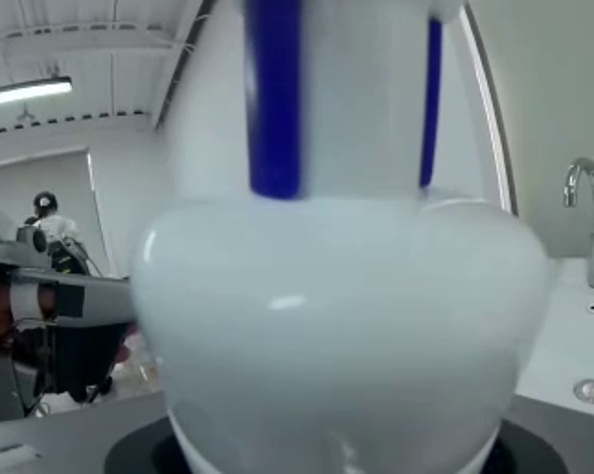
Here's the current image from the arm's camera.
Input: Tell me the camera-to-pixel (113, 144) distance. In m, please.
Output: Roughly 3.28m from the viewpoint.
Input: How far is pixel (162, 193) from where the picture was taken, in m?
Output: I'd say 3.58m.
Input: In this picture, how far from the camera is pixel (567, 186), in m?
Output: Close to 0.32m.
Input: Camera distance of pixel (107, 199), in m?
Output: Approximately 3.27m.
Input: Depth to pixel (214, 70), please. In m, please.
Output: The depth is 1.85m.
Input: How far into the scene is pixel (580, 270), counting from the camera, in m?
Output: The depth is 0.40m.
